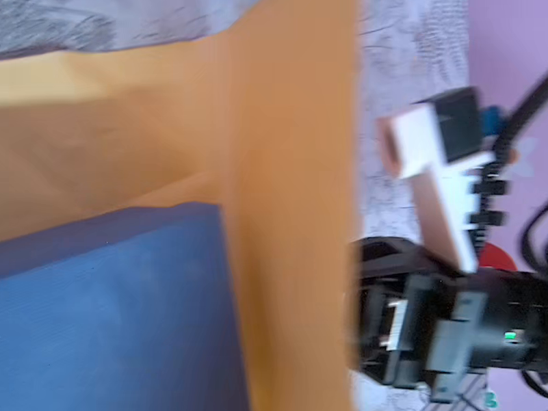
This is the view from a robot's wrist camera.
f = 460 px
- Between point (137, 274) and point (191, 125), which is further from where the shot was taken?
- Point (191, 125)
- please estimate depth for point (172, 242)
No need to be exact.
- 0.18m
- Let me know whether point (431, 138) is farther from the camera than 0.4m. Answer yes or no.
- No
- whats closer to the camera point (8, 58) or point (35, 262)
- Point (35, 262)
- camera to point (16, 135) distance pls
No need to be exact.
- 0.21m
